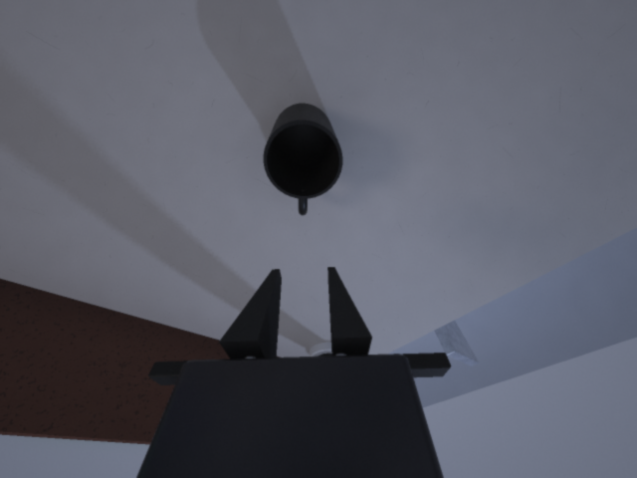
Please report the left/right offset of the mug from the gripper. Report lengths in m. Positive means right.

-0.007

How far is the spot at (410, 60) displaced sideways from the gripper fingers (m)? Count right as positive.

+0.101

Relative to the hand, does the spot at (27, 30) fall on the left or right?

left

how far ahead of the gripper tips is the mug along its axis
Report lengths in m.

0.176

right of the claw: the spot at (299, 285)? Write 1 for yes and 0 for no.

0

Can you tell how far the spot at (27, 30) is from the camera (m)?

0.192

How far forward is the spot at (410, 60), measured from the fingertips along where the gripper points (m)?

0.186

